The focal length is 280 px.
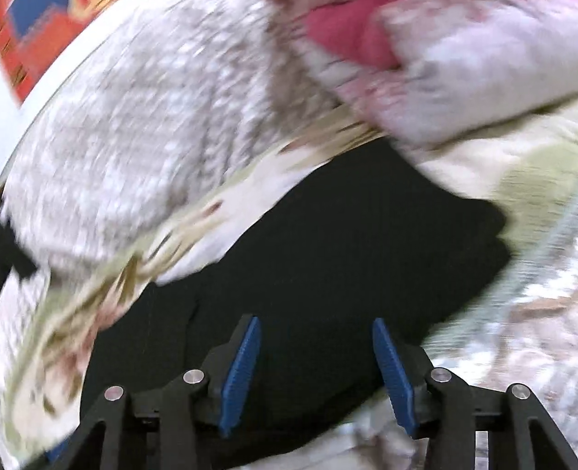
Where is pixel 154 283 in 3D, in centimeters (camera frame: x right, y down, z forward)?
(-16.8, 5.7, 31.9)

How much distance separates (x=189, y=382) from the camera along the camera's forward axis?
0.229 feet

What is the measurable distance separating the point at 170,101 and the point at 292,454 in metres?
0.580

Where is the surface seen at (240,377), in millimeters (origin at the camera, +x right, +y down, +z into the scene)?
(-16, 43, 77)

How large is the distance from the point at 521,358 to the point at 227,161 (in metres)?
0.562

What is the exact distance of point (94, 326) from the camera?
0.364 meters

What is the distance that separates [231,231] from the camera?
0.340 m

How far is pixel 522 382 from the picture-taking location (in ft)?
0.293

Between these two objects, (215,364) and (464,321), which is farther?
(464,321)

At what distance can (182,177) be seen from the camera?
544 mm

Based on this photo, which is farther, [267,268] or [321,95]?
[321,95]

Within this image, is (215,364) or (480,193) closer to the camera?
(215,364)

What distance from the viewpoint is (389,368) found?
80 millimetres

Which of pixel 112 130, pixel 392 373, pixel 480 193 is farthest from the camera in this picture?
pixel 112 130

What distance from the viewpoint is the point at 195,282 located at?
0.243 m

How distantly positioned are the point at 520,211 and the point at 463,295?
0.068 m

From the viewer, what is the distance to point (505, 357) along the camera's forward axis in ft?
0.331

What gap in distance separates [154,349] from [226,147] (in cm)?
42.5

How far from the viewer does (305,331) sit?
13.1cm

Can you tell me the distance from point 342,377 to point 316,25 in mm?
452

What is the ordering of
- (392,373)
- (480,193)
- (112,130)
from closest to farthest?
(392,373), (480,193), (112,130)

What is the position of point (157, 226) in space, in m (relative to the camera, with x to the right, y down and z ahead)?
(-0.292, -0.022, 0.576)

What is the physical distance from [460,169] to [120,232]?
65.4 centimetres
